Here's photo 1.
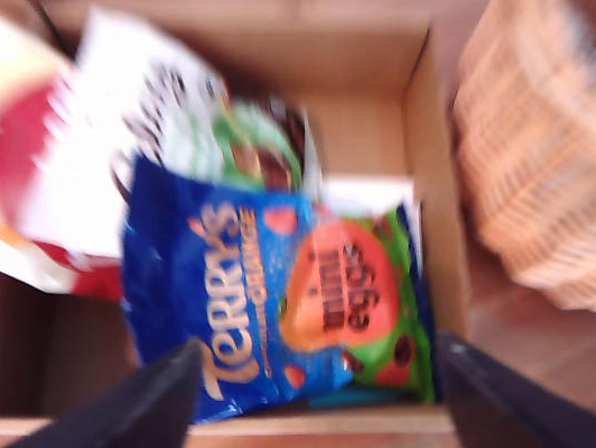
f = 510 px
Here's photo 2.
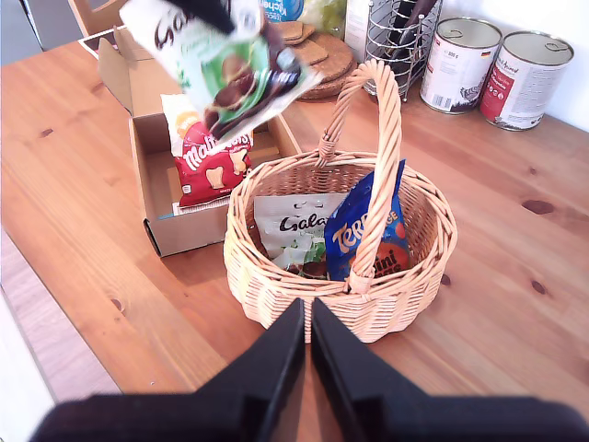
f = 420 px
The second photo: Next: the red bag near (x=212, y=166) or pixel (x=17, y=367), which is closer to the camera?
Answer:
pixel (x=17, y=367)
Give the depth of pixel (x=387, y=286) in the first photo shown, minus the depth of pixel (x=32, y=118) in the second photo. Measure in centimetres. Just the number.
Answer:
-43.2
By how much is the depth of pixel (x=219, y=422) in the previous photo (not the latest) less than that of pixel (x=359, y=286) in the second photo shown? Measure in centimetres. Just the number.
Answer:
12.8
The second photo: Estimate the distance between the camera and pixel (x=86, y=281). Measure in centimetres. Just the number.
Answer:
47.5
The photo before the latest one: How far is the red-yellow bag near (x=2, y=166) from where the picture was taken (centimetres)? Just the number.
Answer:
20.3
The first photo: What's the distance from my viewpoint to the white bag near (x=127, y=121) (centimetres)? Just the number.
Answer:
22.4
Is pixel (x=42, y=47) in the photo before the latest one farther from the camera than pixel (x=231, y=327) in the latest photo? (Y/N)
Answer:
N
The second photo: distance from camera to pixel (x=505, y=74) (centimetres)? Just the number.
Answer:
62.9
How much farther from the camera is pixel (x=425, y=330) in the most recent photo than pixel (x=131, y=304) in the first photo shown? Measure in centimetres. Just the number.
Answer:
25.5
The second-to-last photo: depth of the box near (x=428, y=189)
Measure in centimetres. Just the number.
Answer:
26.7
